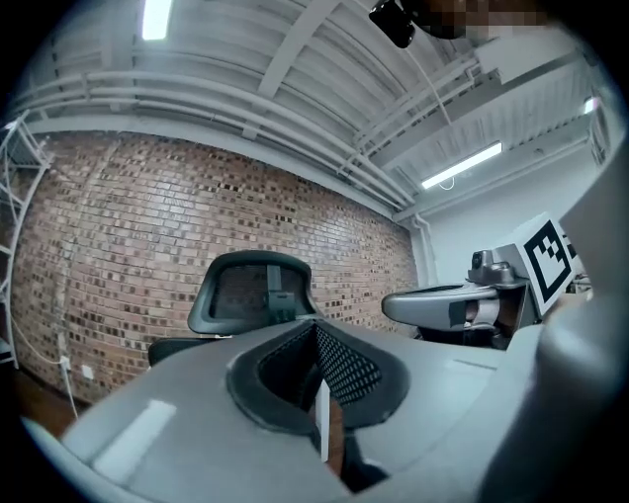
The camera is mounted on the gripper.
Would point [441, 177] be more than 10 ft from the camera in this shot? No.
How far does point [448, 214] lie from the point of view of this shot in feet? 7.8 ft.
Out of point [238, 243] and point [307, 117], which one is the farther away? Point [307, 117].
